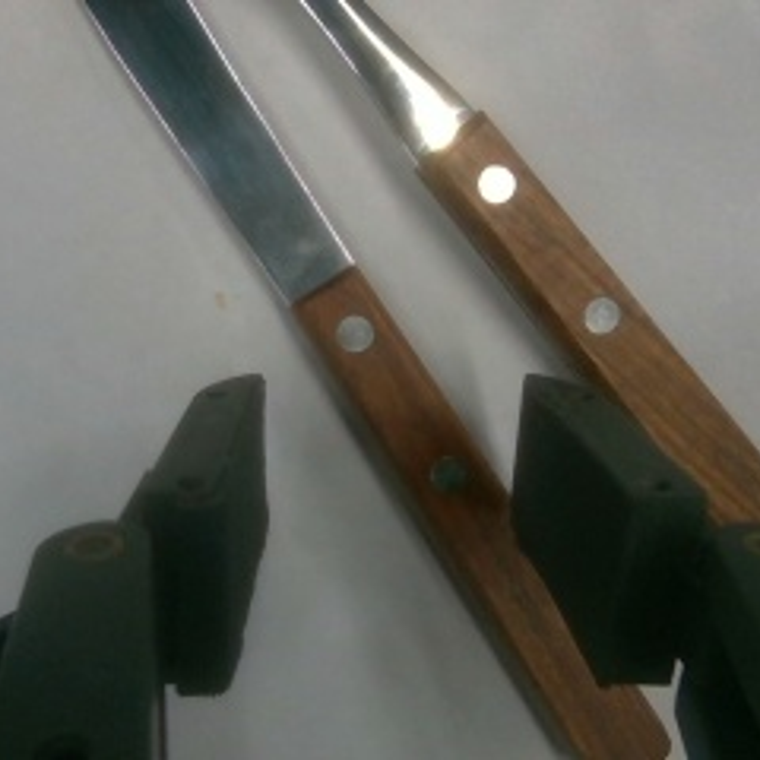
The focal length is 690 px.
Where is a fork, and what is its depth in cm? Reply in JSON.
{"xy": [577, 299], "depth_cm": 11.3}
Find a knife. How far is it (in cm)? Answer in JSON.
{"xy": [403, 413], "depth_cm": 11.5}
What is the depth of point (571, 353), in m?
0.118
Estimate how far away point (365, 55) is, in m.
0.120
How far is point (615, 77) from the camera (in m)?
0.122
